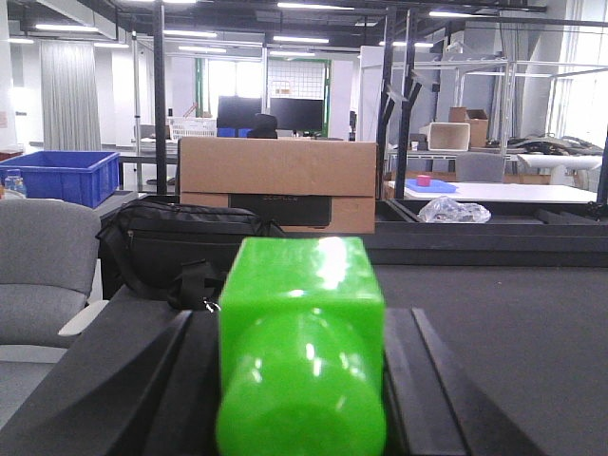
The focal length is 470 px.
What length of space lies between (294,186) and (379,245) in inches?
9.51

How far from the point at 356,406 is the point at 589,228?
1568 mm

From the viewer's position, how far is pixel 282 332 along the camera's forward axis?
0.267 ft

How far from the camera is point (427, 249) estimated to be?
1.10m

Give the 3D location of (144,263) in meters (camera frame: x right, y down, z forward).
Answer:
(-0.283, 0.108, 0.907)

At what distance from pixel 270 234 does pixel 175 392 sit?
2.877 feet

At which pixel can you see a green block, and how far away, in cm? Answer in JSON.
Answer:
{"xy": [302, 381], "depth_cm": 7.4}

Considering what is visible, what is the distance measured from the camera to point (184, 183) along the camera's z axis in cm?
108.4

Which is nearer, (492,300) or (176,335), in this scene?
(176,335)

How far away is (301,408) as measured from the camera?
74 mm

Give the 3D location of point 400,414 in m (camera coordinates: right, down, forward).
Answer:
(0.017, 0.033, 0.076)

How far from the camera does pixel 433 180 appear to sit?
2.58 metres

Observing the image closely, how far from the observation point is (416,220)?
1736mm

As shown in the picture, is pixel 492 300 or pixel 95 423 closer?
pixel 95 423

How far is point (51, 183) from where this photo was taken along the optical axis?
155.4cm

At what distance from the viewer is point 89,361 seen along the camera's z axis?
668 mm

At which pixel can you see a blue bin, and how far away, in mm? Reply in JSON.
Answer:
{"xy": [57, 175], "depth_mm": 1553}

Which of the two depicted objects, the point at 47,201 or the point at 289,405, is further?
the point at 47,201

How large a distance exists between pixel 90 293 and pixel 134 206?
1.605 feet
